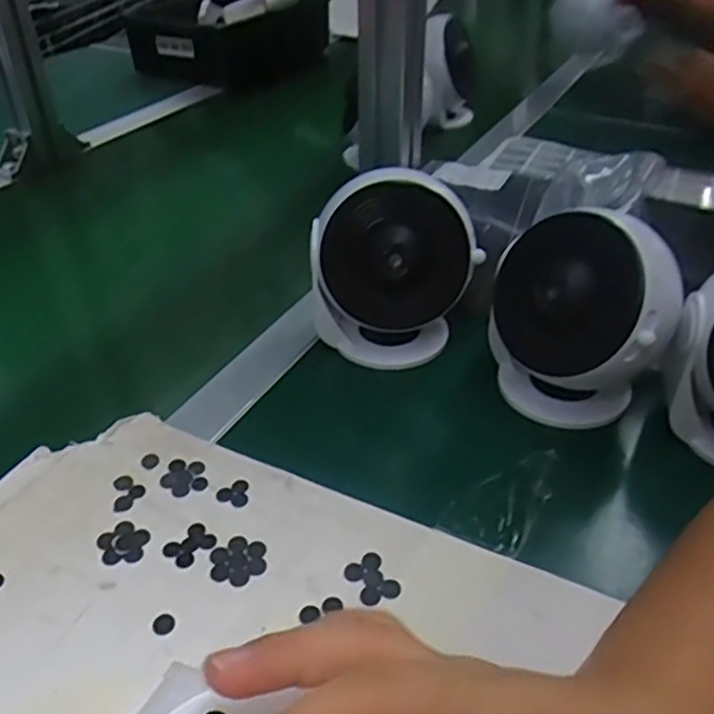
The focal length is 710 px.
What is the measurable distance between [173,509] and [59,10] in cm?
134.5

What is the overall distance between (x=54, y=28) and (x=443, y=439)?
1.311m

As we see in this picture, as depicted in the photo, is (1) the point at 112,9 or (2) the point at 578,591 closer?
(2) the point at 578,591

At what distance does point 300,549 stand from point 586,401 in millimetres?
206

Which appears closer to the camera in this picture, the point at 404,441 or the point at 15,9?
the point at 404,441

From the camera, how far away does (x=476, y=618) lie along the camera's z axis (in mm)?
346

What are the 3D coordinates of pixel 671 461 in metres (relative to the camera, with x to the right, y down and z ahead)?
(0.194, 0.065, 0.439)

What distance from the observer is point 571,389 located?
0.446 m

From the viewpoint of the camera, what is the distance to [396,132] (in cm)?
58.1

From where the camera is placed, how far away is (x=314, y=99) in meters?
1.355

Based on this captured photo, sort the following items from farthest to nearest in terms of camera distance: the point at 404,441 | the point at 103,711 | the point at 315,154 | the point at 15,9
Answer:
the point at 315,154 > the point at 15,9 > the point at 404,441 > the point at 103,711

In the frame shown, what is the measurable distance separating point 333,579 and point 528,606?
96 mm

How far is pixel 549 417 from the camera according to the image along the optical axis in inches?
17.91

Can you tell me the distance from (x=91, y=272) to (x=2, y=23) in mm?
301

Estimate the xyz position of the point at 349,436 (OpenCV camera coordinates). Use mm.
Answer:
(-5, 60, 530)

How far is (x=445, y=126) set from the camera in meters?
0.949

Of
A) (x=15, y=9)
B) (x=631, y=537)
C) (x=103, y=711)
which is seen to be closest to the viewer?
(x=103, y=711)

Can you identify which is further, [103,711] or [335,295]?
[335,295]

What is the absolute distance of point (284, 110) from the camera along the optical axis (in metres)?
1.404

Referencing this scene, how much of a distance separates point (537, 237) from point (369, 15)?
231 mm

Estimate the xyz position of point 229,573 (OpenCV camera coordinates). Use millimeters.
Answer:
(-65, 111, 363)

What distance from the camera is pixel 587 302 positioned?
414mm

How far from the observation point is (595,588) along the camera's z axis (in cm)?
35.4
